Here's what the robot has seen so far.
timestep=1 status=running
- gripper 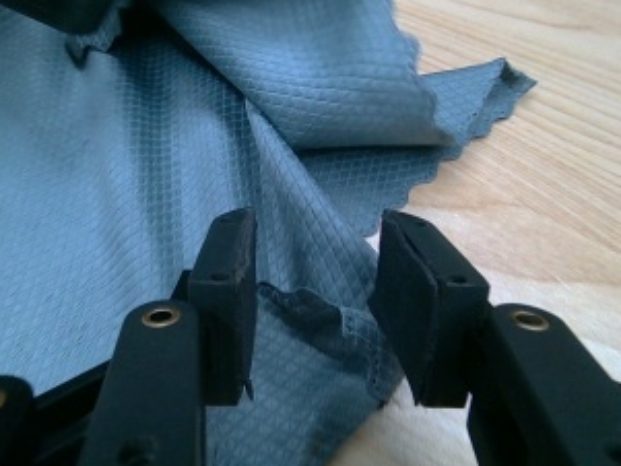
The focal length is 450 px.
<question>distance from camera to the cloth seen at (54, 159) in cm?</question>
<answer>12.6 centimeters</answer>
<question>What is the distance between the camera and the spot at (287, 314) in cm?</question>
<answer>9.9 centimeters</answer>
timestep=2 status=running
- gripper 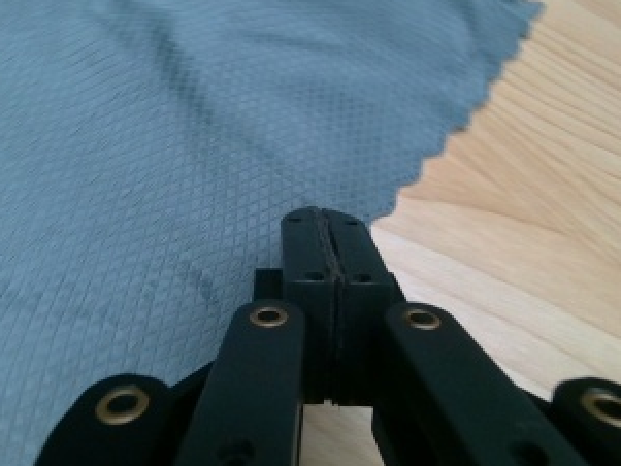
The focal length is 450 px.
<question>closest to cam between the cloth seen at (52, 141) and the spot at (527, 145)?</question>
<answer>The cloth seen at (52, 141)</answer>
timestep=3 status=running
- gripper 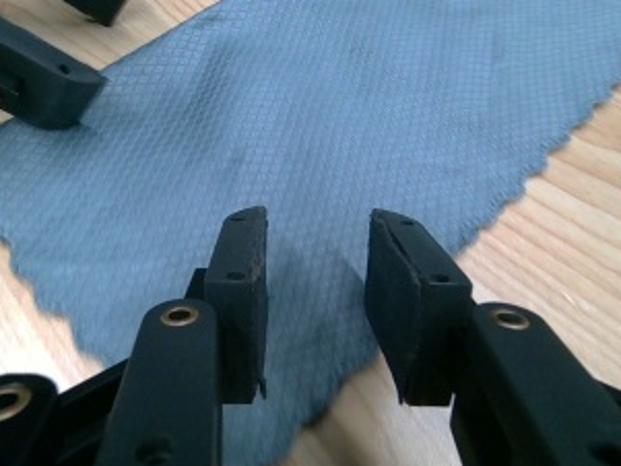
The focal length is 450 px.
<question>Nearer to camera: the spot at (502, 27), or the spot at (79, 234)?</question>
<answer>The spot at (79, 234)</answer>
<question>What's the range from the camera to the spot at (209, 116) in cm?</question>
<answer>13.7 centimeters</answer>
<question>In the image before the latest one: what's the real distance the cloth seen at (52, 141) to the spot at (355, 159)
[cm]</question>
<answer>8.2 centimeters</answer>
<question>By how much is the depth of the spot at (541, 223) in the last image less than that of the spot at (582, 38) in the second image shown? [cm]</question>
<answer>4.2 centimeters</answer>
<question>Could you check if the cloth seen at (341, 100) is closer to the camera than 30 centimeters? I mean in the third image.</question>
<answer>Yep</answer>
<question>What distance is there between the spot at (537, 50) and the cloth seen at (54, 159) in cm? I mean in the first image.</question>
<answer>17.4 centimeters</answer>
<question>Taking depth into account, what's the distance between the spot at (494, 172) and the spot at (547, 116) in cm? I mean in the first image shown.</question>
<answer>3.4 centimeters</answer>
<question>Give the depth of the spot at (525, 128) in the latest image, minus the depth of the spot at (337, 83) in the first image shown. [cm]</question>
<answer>2.7 centimeters</answer>
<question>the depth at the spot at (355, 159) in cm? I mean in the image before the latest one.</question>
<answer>12.9 centimeters</answer>
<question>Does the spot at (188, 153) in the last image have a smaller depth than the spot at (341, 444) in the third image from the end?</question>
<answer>Nope</answer>
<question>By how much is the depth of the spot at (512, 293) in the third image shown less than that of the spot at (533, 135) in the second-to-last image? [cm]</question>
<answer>3.0 centimeters</answer>
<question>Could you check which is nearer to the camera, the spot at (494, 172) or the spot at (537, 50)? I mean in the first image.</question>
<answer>The spot at (494, 172)</answer>
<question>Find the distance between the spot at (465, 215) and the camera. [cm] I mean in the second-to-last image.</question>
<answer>12.9 centimeters</answer>
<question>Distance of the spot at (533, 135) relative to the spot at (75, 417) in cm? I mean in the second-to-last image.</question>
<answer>14.6 centimeters</answer>
